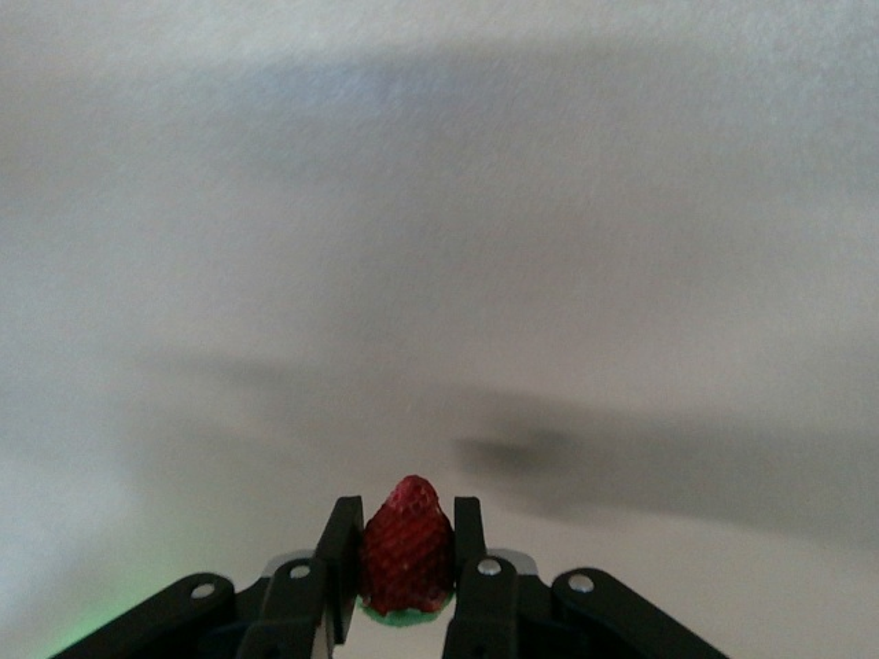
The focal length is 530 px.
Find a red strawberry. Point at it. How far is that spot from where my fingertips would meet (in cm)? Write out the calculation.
Where the fingertips would meet: at (408, 525), depth ≈ 16.4 cm
Red strawberry: at (407, 556), depth ≈ 13.6 cm
Forward = object depth - fingertip depth = 13.6 - 16.4 = -2.8 cm
Right of the fingertips ≈ 0.2 cm
Down from the fingertips ≈ -0.2 cm
Total distance = sqrt(forward^2 + right^2 + down^2) = sqrt((-2.8)^2 + 0.2^2 + (-0.2)^2) = 2.8 cm
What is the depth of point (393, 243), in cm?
16.1
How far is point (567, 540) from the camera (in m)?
0.190
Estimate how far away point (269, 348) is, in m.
0.194
